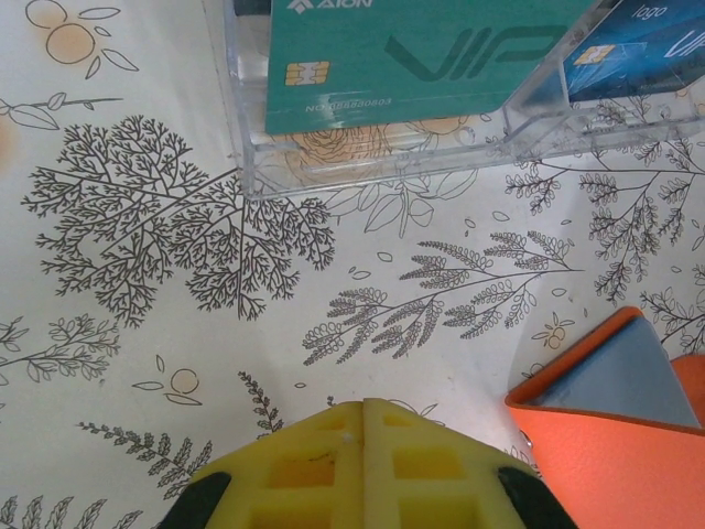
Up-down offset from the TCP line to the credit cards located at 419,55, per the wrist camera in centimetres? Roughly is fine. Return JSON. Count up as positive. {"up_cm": 7}
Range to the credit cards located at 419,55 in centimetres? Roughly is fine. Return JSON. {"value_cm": 11}
